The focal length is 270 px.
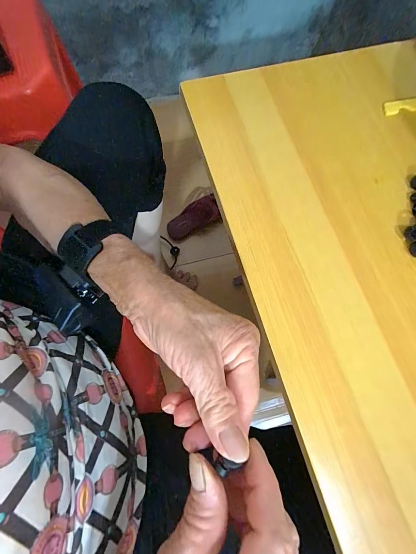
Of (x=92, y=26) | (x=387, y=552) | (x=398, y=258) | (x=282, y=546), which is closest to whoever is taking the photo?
(x=282, y=546)

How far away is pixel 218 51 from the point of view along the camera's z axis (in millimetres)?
821

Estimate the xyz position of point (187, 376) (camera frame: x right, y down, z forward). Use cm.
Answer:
(-1.4, 6.0, 17.0)

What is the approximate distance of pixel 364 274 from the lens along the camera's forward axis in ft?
0.897

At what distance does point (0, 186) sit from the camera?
220 millimetres

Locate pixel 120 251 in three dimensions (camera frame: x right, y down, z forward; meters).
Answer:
(-0.069, -0.020, 0.207)

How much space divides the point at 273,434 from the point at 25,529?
31.9 cm

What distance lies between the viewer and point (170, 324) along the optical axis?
0.578ft

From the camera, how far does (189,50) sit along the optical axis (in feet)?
2.635

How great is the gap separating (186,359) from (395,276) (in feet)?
0.735

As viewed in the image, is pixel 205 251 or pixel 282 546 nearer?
pixel 282 546

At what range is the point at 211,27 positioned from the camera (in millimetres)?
734

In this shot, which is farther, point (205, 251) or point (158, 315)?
point (205, 251)

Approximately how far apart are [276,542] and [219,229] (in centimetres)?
70.9

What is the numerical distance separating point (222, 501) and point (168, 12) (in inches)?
37.90

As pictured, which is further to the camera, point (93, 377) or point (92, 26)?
point (92, 26)

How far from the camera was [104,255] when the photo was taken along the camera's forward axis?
20.9 cm

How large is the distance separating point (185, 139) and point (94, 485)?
2.871 feet

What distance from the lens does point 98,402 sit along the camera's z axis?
239 mm

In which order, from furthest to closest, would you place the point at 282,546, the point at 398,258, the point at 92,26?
the point at 92,26, the point at 398,258, the point at 282,546

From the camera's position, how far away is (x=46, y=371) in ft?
0.711

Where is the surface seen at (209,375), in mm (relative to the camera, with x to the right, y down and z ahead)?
(0, 59, 169)

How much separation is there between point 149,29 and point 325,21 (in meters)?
0.509
